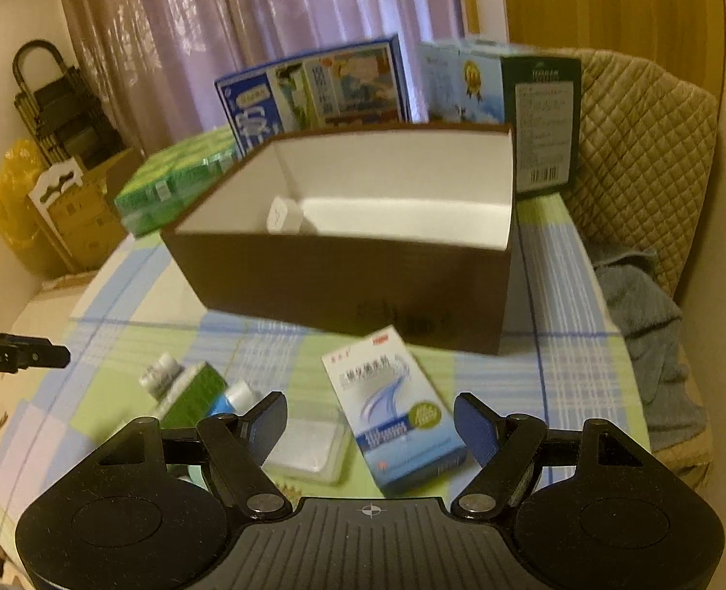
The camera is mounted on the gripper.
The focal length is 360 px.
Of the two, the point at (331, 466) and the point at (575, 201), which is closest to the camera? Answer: The point at (331, 466)
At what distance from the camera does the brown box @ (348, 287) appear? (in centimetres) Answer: 29.8 cm
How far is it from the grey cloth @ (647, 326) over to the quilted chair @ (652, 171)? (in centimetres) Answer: 29.6 cm
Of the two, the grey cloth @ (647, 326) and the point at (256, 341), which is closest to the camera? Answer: The point at (256, 341)
